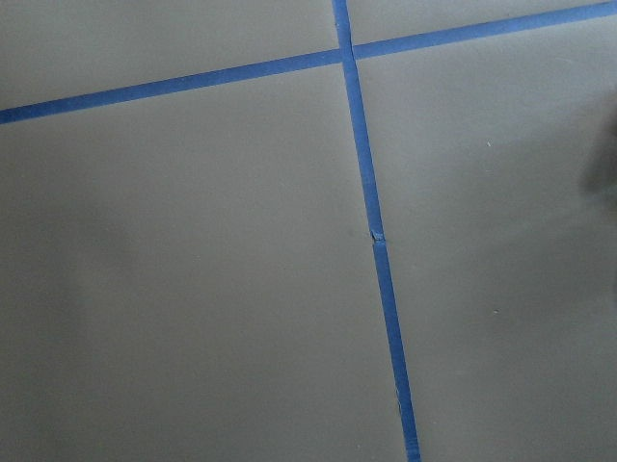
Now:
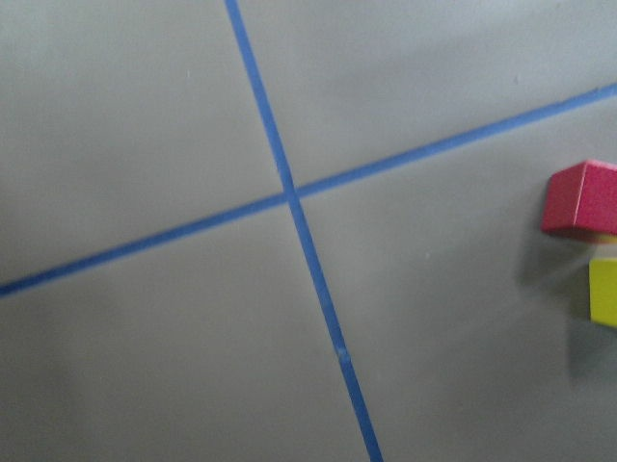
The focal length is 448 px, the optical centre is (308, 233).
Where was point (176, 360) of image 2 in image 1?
[195, 220]
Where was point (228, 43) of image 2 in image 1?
out of view
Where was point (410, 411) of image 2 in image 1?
[440, 309]
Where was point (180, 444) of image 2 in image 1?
[189, 310]
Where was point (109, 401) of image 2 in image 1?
[115, 255]
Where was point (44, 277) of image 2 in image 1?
[55, 107]
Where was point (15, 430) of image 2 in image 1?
[8, 273]
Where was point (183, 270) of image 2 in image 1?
[214, 122]
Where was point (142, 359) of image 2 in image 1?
[156, 214]
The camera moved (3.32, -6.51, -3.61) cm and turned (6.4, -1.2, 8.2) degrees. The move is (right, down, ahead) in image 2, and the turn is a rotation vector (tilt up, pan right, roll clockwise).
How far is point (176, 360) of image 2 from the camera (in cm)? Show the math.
Same point in image 1: (195, 220)
Lens distortion: small
With the camera's turn undone = (195, 220) rotated by (-6.4, 1.2, -8.2) degrees = (207, 286)
Parallax in y = 286 − 360 = -74 px
Pixels from centre = 286 − 233 = 53 px
Depth = (focal length × move down − pixels from centre × move ahead) / parallax = (448 × (-6.51) − 53 × (-3.61)) / (-74) = (-2916.48 − (-191.33)) / (-74) = -2725.15 / (-74) = 36.8 cm
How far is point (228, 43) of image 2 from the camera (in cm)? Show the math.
Same point in image 1: out of view, so can't triangulate
Depth by eye ≈ 38.0 cm
